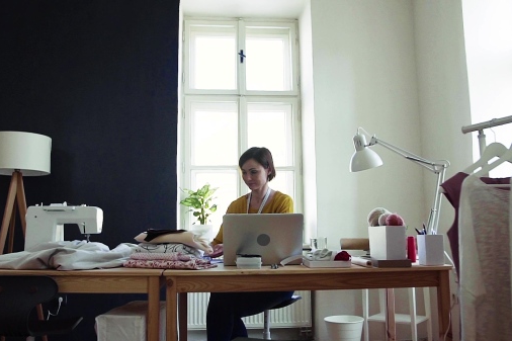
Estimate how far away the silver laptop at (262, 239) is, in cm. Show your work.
Edge pixels: (222, 240), (302, 239)
Physical span ≈ 32.6 cm
Span in the image = √((302 − 222)² + (240 − 239)²) = 80 px
Focal length ≈ 460 px
Depth = focal length × physical span / span in the image = 460 × 32.6 / 80 = 187.4 cm
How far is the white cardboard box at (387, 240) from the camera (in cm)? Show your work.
Edge pixels: (369, 243), (406, 243)
Physical span ≈ 14.7 cm
Span in the image = 406 − 369 = 37 px
Depth = focal length × physical span / span in the image = 460 × 14.7 / 37 = 182.8 cm
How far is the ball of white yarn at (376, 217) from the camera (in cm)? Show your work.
Edge pixels: (368, 214), (390, 214)
Physical span ≈ 9.8 cm
Span in the image = 390 − 368 = 22 px
Depth = focal length × physical span / span in the image = 460 × 9.8 / 22 = 204.9 cm
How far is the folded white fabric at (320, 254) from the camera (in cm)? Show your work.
Edge pixels: (305, 255), (332, 255)
Physical span ≈ 10.9 cm
Span in the image = 332 − 305 = 27 px
Depth = focal length × physical span / span in the image = 460 × 10.9 / 27 = 185.7 cm
